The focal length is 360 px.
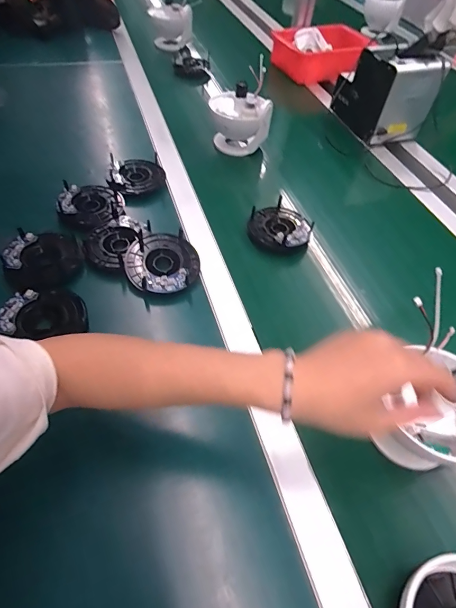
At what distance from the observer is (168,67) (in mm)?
1031

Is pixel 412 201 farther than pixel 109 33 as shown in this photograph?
No

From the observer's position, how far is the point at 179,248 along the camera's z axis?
1.727ft

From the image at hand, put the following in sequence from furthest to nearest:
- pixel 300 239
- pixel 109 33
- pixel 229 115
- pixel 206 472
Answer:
pixel 109 33, pixel 229 115, pixel 300 239, pixel 206 472

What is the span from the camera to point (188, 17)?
1060mm

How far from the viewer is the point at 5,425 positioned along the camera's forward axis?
0.776 feet

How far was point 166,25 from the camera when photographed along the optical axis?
1078 millimetres

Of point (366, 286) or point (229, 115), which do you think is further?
point (366, 286)

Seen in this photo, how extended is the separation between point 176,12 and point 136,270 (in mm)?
956

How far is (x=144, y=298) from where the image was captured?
488mm

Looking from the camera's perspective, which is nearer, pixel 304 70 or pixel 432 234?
pixel 432 234

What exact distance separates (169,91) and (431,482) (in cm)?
115.2

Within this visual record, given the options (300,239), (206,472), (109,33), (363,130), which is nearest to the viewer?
(206,472)

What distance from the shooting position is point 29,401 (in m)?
0.246

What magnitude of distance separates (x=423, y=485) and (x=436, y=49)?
0.792 meters

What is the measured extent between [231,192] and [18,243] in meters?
0.494

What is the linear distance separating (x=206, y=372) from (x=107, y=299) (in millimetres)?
283

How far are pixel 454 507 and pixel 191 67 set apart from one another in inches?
43.91

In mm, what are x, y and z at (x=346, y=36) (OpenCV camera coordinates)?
(358, -810, 1137)

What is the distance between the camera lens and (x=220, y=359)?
0.267m

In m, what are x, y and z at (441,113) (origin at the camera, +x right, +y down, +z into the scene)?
(0.715, -0.638, 1.262)

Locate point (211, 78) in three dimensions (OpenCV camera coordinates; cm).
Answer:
(-4.6, -62.5, 102.1)

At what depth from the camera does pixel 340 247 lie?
991mm
